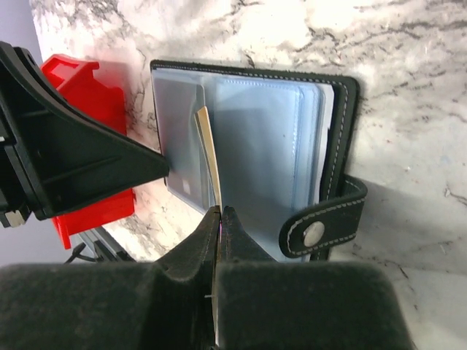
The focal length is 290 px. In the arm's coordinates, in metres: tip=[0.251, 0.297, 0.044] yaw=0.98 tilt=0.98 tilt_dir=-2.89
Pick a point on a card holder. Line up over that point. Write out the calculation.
Card holder: at (274, 149)
Spot straight below the gripper: (251, 204)
Gap right in the picture ≈ 0.017 m
Gap up in the picture ≈ 0.034 m
Picture right, in the arm's axes = (cos(yaw), sin(yaw)) = (cos(0.98), sin(0.98)) = (0.557, 0.830)
Picture up, in the arm's axes = (-sin(yaw), cos(yaw)) = (-0.830, 0.557)
Move = gap right · picture right + gap up · picture up = 0.017 · (0.557, 0.830) + 0.034 · (-0.830, 0.557) = (-0.019, 0.033) m
Goal = tip + move = (0.251, 0.297) + (-0.019, 0.033) = (0.232, 0.330) m
Distance to move = √((-0.019)² + 0.033²) = 0.038 m
Lined up before the move (within 0.02 m)? 0.038 ≥ 0.02, so no
